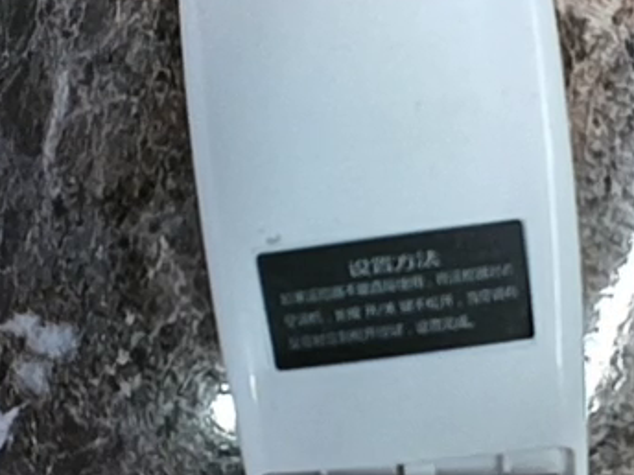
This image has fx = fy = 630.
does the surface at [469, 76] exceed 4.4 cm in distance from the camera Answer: Yep
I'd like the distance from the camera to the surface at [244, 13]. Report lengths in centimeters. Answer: About 8.5 cm
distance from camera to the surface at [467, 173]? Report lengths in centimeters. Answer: About 8.2 cm
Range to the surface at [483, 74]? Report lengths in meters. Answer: About 0.081 m
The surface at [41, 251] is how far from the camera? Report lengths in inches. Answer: About 4.4 in
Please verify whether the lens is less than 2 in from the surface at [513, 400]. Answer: Nope
